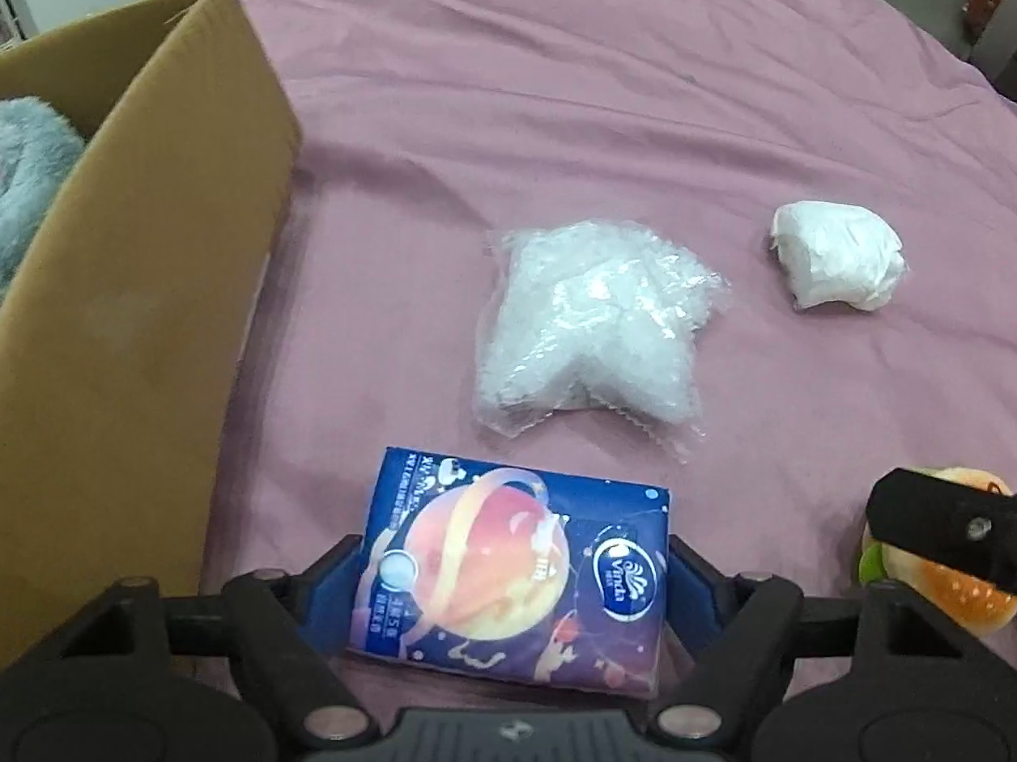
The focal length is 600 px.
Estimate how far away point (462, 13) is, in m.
0.263
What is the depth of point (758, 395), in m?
0.168
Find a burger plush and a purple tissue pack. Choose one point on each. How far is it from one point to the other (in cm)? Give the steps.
Burger plush: at (967, 599), depth ≈ 11.5 cm
Purple tissue pack: at (508, 573), depth ≈ 11.7 cm
Offset across the image ≈ 11.7 cm
Depth offset = 11.7 − 11.5 = 0.2 cm
Distance = √(offset across the image² + depth offset²) = √(11.7² + 0.2²) = 11.7 cm
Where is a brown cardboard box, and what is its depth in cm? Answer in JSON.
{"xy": [81, 456], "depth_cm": 9.1}
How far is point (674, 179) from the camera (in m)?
0.210
